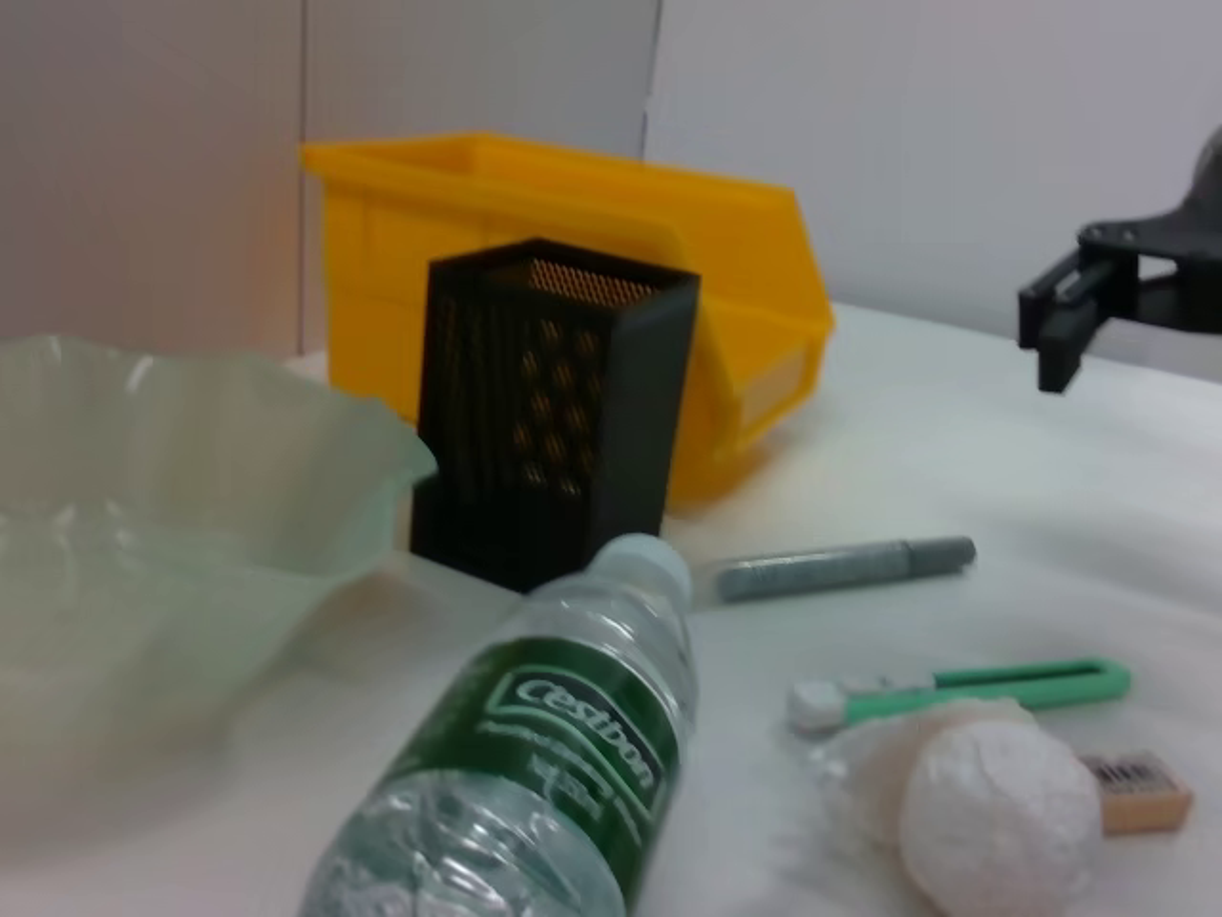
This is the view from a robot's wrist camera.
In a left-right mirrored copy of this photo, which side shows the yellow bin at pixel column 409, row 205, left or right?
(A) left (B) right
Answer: B
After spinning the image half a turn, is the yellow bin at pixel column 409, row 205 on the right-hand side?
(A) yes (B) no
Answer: A
